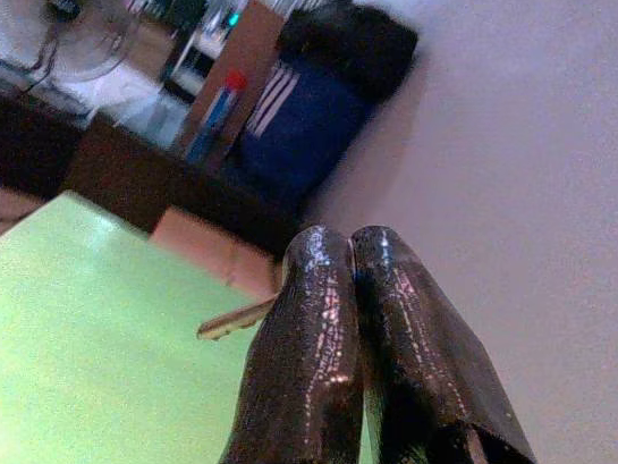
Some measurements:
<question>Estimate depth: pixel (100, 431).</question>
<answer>Depth: 31.2 centimeters.</answer>
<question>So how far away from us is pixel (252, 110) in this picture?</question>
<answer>Around 116.9 centimeters.</answer>
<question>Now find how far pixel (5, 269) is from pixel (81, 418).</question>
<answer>That's roughly 15.3 centimeters.</answer>
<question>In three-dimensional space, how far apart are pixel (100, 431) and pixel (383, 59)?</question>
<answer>approx 90.6 centimeters</answer>
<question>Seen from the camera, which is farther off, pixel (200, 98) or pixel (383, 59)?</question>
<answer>Pixel (200, 98), by depth.</answer>
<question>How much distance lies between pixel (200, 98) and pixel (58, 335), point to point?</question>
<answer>I get 93.2 centimeters.</answer>
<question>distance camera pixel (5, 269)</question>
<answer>38.0 centimeters.</answer>
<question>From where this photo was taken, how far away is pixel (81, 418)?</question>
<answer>Looks like 31.2 centimeters.</answer>
